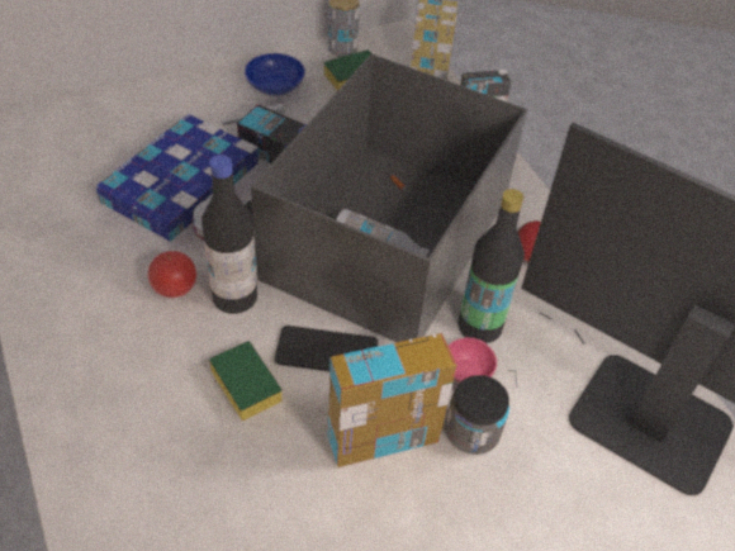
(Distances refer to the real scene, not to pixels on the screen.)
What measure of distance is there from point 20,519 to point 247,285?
3.894ft

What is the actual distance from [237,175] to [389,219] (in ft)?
0.980

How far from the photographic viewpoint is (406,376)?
109.8 centimetres

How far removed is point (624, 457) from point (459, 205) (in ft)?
1.851

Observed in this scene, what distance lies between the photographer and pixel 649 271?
1.119 m

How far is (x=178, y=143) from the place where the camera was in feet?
5.268

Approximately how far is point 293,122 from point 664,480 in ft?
3.003

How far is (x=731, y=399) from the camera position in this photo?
1.173 meters

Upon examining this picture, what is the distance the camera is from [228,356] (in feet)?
4.293

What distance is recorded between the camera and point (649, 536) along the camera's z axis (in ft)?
3.905

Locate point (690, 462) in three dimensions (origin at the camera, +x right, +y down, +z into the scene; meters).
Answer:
(0.481, 0.279, 1.258)

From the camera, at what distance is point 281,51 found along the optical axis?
188.6 centimetres

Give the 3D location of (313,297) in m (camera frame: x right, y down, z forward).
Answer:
(-0.089, 0.036, 1.409)

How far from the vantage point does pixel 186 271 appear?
1382 millimetres

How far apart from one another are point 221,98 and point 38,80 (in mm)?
360

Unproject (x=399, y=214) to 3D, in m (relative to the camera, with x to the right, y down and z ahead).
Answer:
(0.060, -0.112, 1.572)

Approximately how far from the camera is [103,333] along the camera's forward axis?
1.367m
